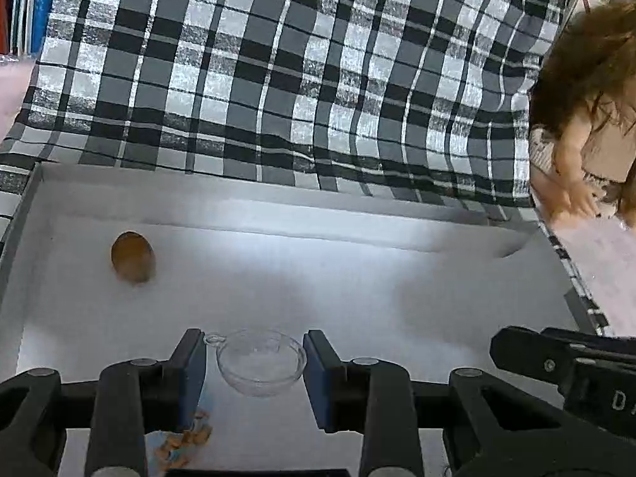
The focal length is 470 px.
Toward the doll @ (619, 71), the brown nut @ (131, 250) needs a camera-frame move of 372mm right, 147mm up and 104mm forward.
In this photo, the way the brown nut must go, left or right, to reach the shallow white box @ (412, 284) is right.
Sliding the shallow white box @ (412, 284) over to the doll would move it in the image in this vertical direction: up.
